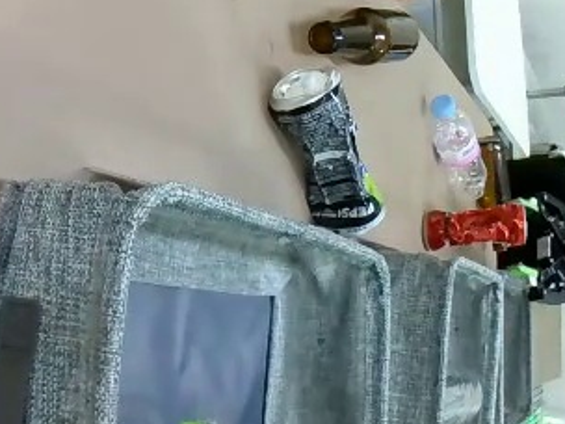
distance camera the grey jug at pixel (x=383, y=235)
Not in frame.
